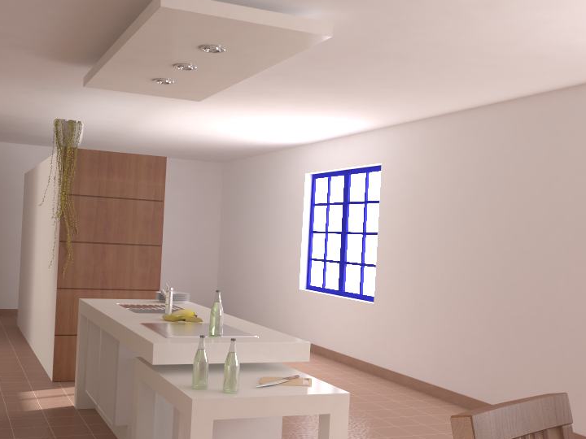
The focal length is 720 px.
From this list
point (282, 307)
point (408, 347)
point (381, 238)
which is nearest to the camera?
point (408, 347)

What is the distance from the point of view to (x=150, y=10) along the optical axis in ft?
11.5

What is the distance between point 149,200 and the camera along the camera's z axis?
638cm

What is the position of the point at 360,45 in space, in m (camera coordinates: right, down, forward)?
(0.40, -1.04, 4.39)

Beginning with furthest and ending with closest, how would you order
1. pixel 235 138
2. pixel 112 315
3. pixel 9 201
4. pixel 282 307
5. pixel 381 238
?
pixel 9 201, pixel 282 307, pixel 235 138, pixel 381 238, pixel 112 315

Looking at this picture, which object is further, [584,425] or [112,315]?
[584,425]

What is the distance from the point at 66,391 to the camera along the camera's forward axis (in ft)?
18.6

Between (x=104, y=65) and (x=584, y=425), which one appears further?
(x=584, y=425)

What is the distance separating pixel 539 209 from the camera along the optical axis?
543cm

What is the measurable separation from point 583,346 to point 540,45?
2.07m

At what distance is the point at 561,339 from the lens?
5160mm

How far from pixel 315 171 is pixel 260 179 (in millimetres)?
1695

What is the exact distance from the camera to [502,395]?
5.64 m

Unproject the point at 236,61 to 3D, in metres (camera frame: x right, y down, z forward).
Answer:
(-0.34, -0.94, 4.32)

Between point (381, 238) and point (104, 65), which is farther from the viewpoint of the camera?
point (381, 238)

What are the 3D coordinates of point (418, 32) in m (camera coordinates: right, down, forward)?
(0.69, -1.03, 4.08)

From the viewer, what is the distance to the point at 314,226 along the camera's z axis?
9.01 metres

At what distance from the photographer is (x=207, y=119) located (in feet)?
24.3

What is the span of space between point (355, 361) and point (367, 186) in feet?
6.14

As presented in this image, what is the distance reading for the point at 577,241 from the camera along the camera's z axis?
5094 mm

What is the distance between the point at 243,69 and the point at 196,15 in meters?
1.07

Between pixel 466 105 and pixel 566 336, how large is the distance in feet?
6.73

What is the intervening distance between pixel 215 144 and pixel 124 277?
3439 mm
